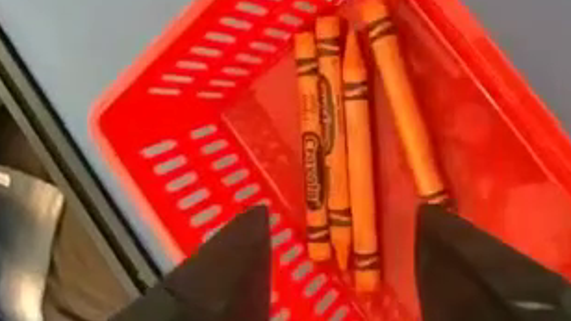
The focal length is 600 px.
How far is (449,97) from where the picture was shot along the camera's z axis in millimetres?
194

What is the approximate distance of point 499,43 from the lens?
185mm

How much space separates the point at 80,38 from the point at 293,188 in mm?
115

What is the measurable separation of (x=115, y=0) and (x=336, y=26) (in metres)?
0.101

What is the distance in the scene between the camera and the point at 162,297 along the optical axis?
0.228 ft

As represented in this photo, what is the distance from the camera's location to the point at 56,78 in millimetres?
264

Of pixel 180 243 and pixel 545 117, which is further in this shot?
pixel 180 243

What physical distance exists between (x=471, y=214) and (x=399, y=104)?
44 millimetres

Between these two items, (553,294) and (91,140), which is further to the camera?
(91,140)

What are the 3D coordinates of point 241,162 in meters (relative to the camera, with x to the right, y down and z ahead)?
(-0.016, 0.000, 0.219)

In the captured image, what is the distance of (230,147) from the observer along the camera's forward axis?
0.219m

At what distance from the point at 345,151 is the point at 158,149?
0.202 ft

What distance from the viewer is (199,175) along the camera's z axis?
0.666 ft

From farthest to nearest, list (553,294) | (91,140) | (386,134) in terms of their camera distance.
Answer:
(91,140), (386,134), (553,294)

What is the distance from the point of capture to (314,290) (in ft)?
0.689

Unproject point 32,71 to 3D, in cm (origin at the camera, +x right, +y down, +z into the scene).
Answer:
(-11.4, -4.0, 27.0)

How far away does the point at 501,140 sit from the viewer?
0.621 ft

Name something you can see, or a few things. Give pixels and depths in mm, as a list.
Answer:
- red tray [256,39]: 191 mm
